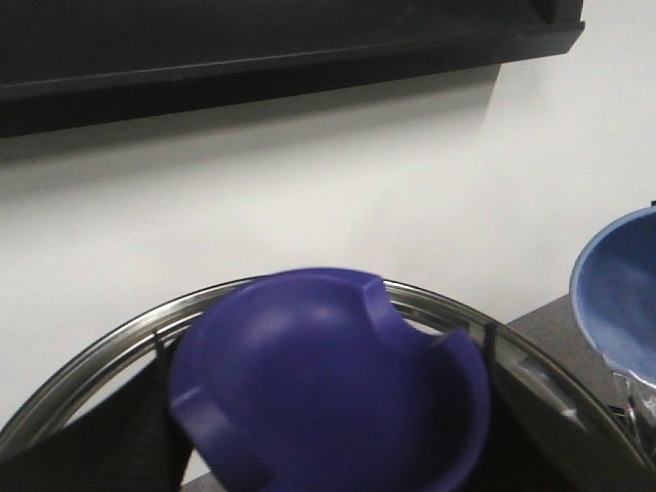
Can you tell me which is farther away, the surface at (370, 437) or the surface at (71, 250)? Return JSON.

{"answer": "surface at (71, 250)"}

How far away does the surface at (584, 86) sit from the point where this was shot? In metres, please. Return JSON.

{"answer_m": 0.513}

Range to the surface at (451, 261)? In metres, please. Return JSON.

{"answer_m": 0.499}

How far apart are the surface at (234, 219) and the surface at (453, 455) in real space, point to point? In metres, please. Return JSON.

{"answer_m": 0.293}

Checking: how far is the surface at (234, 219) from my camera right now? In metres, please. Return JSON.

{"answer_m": 0.364}

